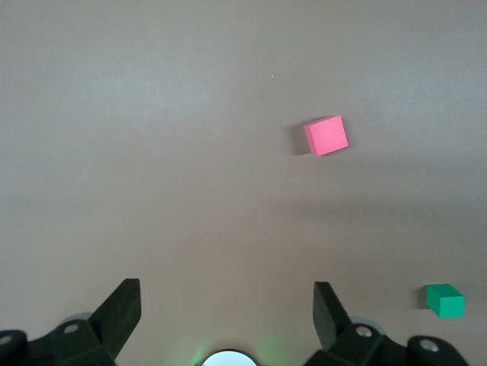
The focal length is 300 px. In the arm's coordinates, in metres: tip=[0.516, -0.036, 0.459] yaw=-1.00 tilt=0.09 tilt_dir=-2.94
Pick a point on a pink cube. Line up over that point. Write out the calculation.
Pink cube: at (326, 136)
Where the gripper would land: (248, 177)
Error right in the image: about 0.149 m
Error up in the image: about 0.082 m
Image right, in the arm's axes = (cos(yaw), sin(yaw)) = (cos(-1.00), sin(-1.00)) = (0.540, -0.841)
Image up, in the arm's axes = (-sin(yaw), cos(yaw)) = (0.841, 0.540)
Move = error right * image right + error up * image up = 0.149 * (0.540, -0.841) + 0.082 * (0.841, 0.540) = (0.149, -0.081) m
Target = tip + move = (0.516, -0.036) + (0.149, -0.081) = (0.665, -0.117) m
Length of the move = sqrt(0.149^2 + (-0.081)^2) = 0.170 m
Lined up to begin with (within 0.02 m)? 0.170 >= 0.02, so no
